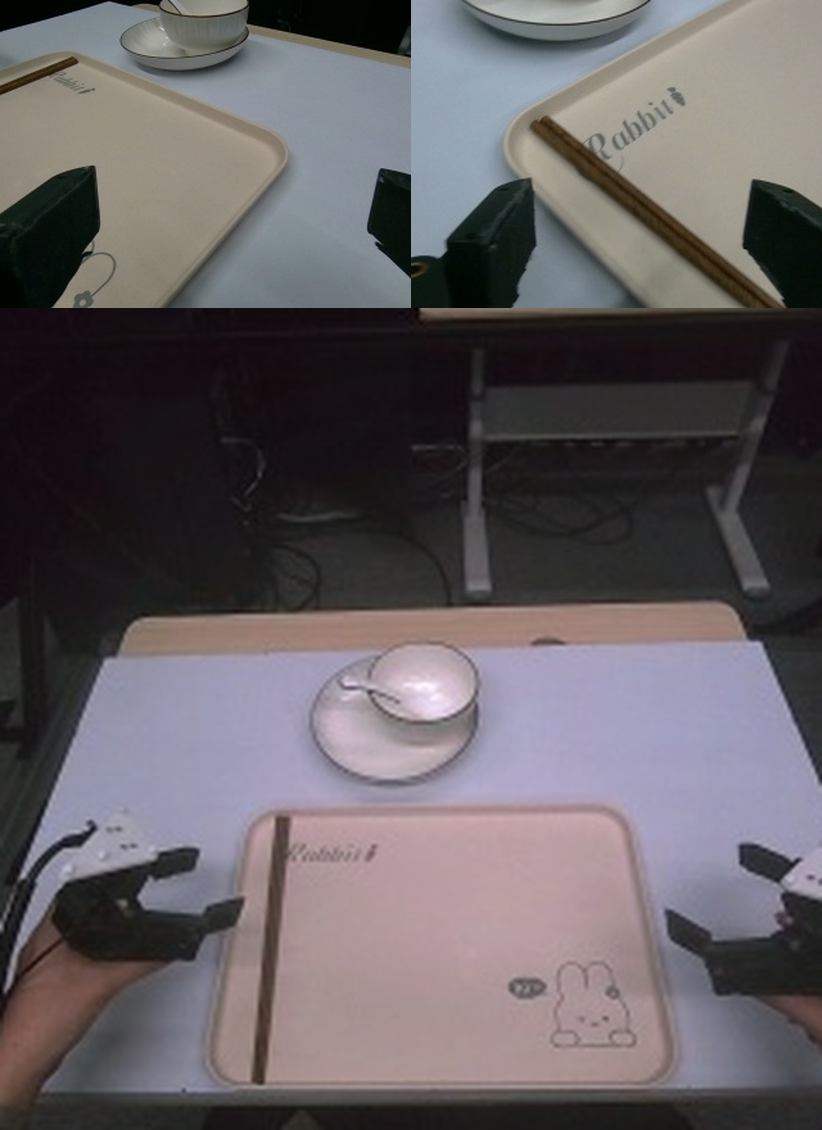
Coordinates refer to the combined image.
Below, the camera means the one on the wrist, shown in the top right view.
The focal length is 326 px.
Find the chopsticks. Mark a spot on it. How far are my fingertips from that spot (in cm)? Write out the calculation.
Where the fingertips would meet: pixel (641, 199), depth ≈ 11.2 cm
Chopsticks: pixel (654, 218), depth ≈ 17.2 cm
Forward = object depth - fingertip depth = 17.2 - 11.2 = 6.0 cm
Right of the fingertips ≈ 1.3 cm
Down from the fingertips ≈ 1.4 cm
Straight-line distance = sqrt(forward^2 + right^2 + down^2) = sqrt(6.0^2 + 1.3^2 + 1.4^2) = 6.3 cm
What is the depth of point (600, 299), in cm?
15.1
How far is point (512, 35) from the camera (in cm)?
27.2
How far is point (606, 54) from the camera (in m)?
0.263
